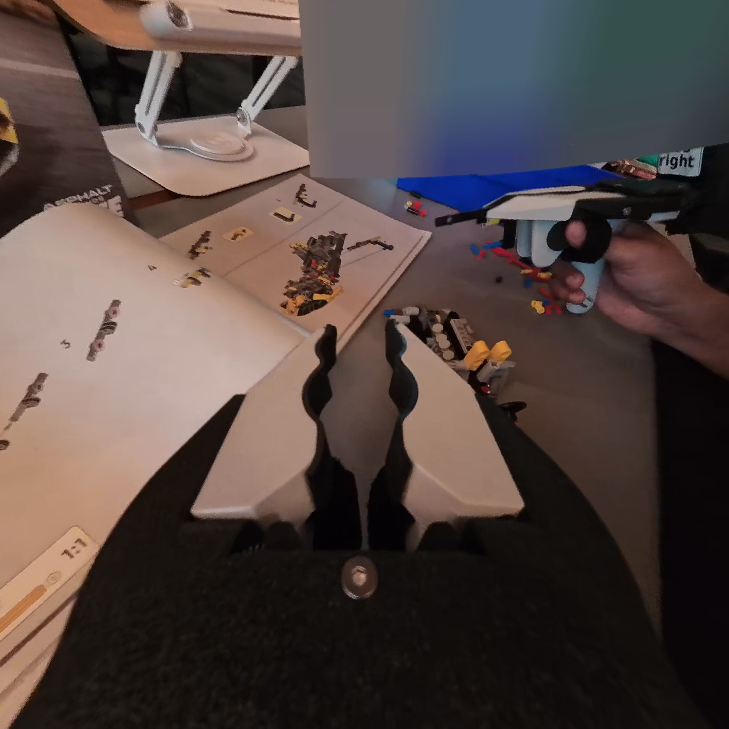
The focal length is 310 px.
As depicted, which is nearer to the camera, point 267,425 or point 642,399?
point 267,425

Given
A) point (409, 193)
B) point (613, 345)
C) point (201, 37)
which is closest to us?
point (201, 37)

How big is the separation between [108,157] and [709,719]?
0.477 m

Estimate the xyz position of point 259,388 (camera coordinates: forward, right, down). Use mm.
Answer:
(97, -33, 8)

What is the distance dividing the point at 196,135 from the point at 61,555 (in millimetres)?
462

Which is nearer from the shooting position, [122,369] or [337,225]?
[122,369]

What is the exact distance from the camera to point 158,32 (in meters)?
0.221

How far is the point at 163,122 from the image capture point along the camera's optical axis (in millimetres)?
406

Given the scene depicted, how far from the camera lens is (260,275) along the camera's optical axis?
10.61 inches

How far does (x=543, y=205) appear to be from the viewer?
248 mm

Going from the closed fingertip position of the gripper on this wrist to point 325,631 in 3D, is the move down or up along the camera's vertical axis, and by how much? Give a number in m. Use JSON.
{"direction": "down", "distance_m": 0.053}

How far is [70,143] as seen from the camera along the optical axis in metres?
0.205

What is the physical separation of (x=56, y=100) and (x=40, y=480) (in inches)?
8.93

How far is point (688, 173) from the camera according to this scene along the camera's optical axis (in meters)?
0.250

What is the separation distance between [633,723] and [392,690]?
1.14 inches

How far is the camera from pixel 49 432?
15.7 cm

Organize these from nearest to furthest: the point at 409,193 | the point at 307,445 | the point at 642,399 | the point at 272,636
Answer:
1. the point at 272,636
2. the point at 307,445
3. the point at 642,399
4. the point at 409,193

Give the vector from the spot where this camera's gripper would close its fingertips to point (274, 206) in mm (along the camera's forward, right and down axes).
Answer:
(193, -102, -164)

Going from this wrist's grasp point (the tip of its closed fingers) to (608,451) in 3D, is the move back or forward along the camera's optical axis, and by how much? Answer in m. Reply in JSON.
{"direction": "forward", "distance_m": 0.088}

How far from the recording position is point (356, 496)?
0.179m

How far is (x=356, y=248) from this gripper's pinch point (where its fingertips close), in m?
0.212

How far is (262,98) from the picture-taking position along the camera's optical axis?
0.399 metres

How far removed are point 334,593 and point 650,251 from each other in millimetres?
342

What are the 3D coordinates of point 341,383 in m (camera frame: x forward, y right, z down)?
(0.225, -0.017, 0.014)

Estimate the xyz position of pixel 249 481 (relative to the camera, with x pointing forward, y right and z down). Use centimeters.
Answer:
(6.9, -2.6, 2.6)

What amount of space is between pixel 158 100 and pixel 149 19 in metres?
0.108

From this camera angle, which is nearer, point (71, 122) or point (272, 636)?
point (272, 636)
